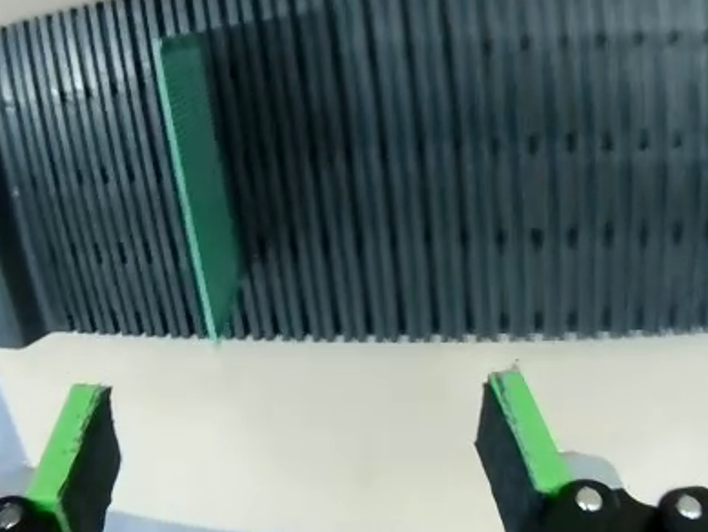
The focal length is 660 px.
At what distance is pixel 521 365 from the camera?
329 millimetres

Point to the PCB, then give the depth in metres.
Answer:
(199,186), 0.259 metres

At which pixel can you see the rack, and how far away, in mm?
(485, 144), 270 mm

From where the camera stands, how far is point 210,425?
38.7 centimetres

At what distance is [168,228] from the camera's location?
316mm

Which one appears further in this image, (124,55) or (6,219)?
(6,219)

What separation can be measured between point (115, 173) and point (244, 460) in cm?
19.3

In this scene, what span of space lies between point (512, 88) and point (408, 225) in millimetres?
75

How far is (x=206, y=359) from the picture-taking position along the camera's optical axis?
36.9cm

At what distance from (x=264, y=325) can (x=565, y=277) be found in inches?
5.77

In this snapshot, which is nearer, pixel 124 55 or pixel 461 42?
pixel 461 42

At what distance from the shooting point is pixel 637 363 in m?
0.313

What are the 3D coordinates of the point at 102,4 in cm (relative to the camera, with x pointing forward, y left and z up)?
(28.0, 11.9, 12.3)

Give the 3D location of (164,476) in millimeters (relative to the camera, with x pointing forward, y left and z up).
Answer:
(416, 124, -143)

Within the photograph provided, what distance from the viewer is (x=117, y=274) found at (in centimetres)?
33.4

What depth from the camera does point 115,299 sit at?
0.341 metres

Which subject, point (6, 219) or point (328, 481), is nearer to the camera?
point (6, 219)

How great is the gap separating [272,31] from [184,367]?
0.202 metres

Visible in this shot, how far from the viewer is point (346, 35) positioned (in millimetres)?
264
